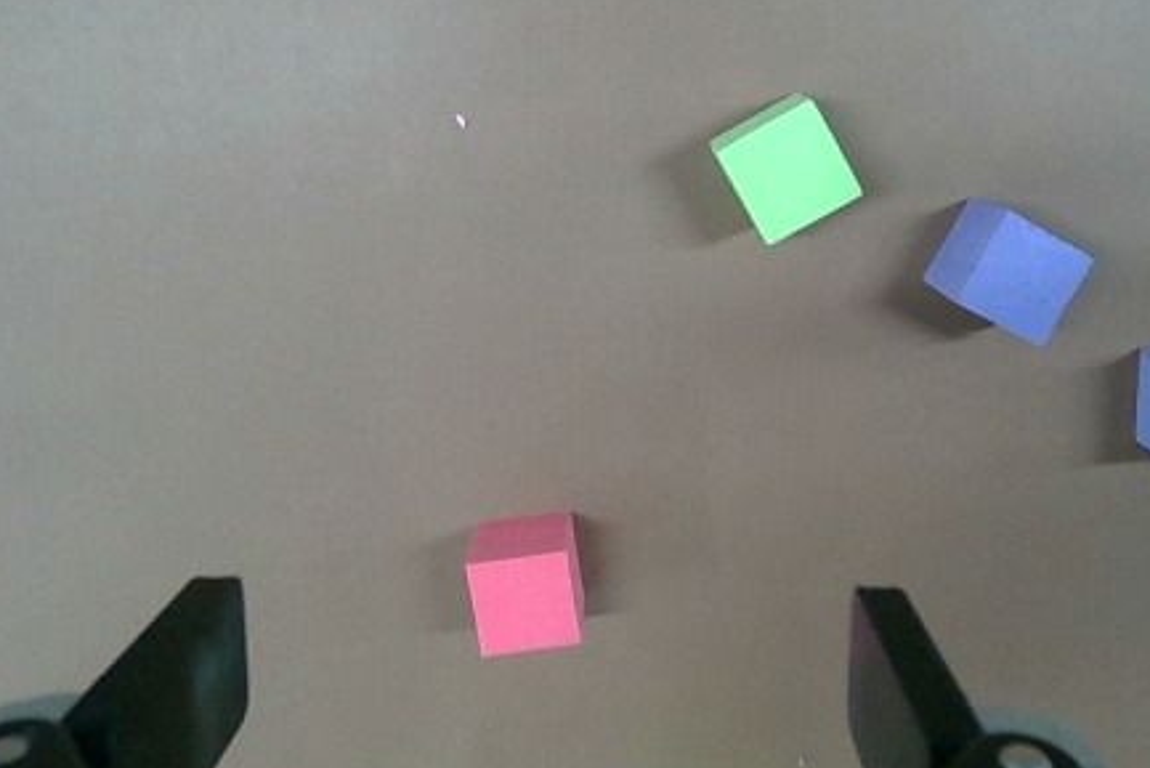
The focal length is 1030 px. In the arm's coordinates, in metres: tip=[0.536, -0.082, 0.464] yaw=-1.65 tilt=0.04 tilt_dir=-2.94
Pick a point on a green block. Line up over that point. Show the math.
Green block: pixel (784, 166)
Where the gripper would land: (588, 253)
Error right in the image ~ 0.110 m
Error up in the image ~ 0.054 m
Image right, in the arm's axes = (cos(yaw), sin(yaw)) = (cos(-1.65), sin(-1.65)) = (-0.079, -0.997)
Image up, in the arm's axes = (-sin(yaw), cos(yaw)) = (0.997, -0.079)
Move = error right * image right + error up * image up = 0.110 * (-0.079, -0.997) + 0.054 * (0.997, -0.079) = (0.045, -0.114) m
Goal = tip + move = (0.536, -0.082) + (0.045, -0.114) = (0.581, -0.196) m
Length of the move = sqrt(0.045**2 + (-0.114)**2) = 0.123 m
Lined up to begin with (within 0.02 m)? 0.123 >= 0.02, so no
